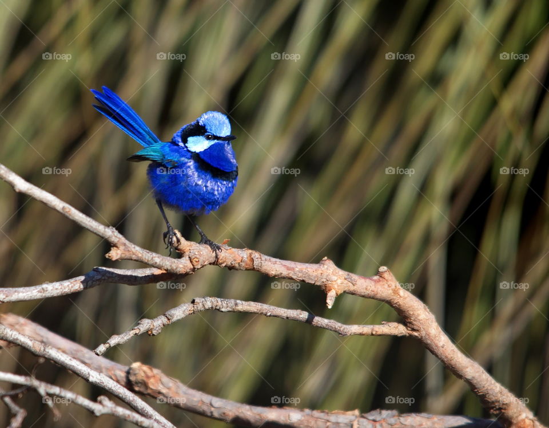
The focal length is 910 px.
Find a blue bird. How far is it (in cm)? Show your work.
Pixel: (180, 162)
Edges: (103, 86), (223, 203)
Size in the image = √((223 - 103)² + (203 - 86)²) = 168 px
Physical size ≈ 8.8 cm
Depth = focal length · physical size / size in the image = 910 · 8.8 / 168 = 47.7 cm
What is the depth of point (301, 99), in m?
0.425
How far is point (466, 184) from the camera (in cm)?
41.7
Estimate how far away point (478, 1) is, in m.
0.403
